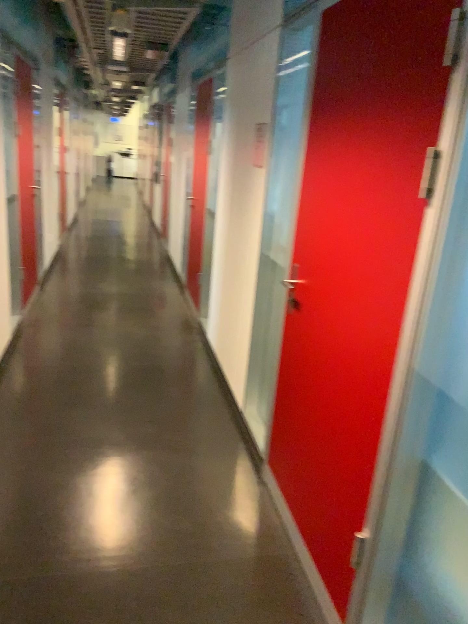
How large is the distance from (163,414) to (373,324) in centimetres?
190

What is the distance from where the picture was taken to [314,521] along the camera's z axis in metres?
2.03

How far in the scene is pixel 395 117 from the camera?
4.84 feet

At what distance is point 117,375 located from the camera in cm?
358

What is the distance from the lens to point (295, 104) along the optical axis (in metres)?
2.42

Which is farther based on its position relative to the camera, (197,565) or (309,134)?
(197,565)

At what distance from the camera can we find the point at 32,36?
12.1 ft

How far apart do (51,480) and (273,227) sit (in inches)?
63.5

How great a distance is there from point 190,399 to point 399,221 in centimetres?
222

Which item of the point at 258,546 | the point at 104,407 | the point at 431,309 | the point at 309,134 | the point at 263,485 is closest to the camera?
the point at 431,309

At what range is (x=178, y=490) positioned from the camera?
2.46m

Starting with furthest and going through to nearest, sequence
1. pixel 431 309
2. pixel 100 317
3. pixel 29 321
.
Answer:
pixel 100 317 > pixel 29 321 > pixel 431 309

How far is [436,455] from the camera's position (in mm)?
1360

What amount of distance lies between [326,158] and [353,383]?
0.78m

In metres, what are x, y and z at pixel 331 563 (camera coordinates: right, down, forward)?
(0.33, 0.87, 1.75)

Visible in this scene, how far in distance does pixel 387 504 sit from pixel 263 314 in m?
1.33

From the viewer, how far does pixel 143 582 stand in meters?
1.92

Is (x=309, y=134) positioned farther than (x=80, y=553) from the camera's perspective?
No

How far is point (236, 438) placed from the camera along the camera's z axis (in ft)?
9.64

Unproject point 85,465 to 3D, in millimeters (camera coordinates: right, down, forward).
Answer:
(-733, 796, 2574)

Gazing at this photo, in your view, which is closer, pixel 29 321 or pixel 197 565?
pixel 197 565

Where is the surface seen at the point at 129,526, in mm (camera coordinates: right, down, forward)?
(-440, 937, 2195)

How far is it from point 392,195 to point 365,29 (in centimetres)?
55
